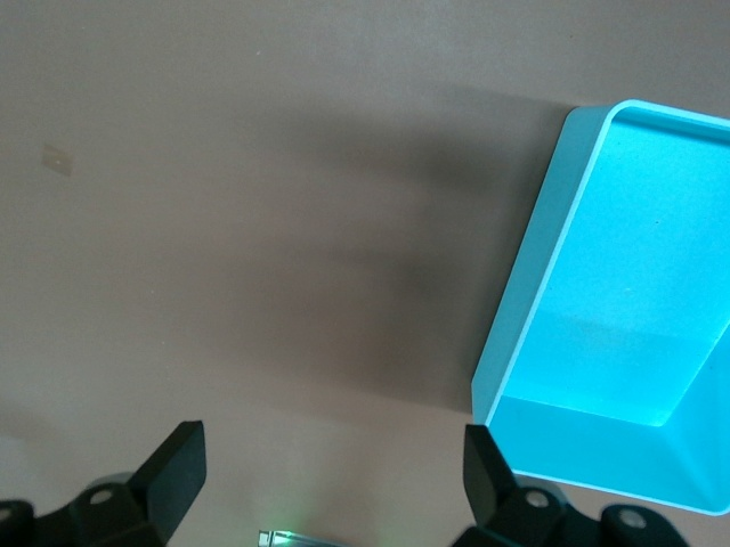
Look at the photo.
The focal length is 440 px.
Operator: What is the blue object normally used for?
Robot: Holding or storing things
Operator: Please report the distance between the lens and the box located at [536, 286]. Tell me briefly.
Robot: Roughly 335 mm from the viewpoint.
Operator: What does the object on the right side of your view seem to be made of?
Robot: Plastic
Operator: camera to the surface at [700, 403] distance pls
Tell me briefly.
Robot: That's 441 mm.
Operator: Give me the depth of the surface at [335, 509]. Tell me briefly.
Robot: Around 583 mm.
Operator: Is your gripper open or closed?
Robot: Open
